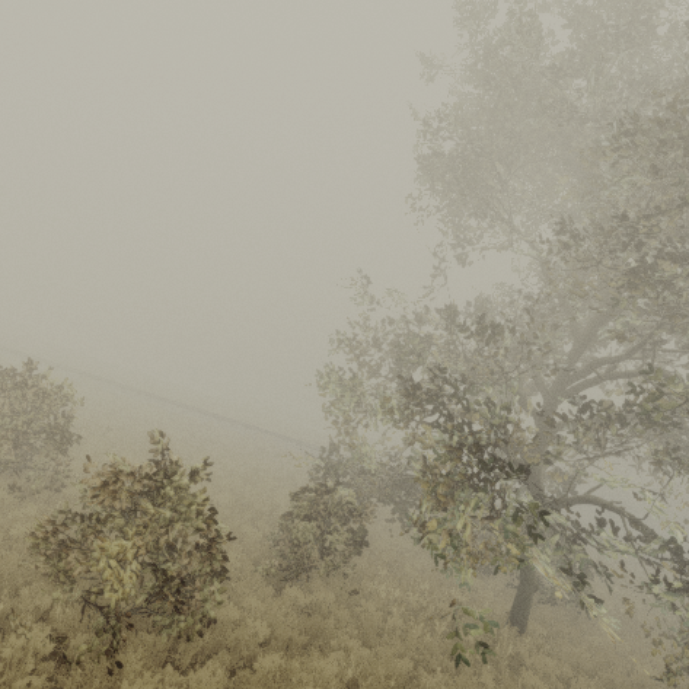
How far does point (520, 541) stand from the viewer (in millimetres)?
8530

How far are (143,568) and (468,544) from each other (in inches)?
214

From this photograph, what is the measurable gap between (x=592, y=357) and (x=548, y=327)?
6.30ft

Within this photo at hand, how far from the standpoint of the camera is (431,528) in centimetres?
787

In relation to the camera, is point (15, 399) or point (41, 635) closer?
point (41, 635)

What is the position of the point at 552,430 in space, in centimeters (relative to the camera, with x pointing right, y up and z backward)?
(601, -245, -1373)

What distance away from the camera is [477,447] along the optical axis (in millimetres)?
7859

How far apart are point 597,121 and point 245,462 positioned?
849 inches

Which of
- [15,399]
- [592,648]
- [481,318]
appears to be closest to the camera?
[481,318]

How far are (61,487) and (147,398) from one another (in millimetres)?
24463

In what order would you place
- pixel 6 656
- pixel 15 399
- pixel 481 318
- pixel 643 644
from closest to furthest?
pixel 6 656, pixel 481 318, pixel 15 399, pixel 643 644

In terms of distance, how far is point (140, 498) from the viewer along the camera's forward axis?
23.3 ft

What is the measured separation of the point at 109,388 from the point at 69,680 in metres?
31.5

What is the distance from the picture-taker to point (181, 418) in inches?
1223

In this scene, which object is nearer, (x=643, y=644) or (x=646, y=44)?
(x=646, y=44)

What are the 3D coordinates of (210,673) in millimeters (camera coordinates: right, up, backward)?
(-2022, -4925, -7310)

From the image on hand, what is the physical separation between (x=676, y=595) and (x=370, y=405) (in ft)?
26.6

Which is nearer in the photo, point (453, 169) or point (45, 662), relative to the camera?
point (45, 662)

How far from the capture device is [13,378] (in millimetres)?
11619

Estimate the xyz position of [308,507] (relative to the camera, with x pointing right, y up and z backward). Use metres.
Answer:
(-0.91, -3.99, -11.76)

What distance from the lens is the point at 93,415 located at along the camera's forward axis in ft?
72.8

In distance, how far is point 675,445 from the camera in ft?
45.5
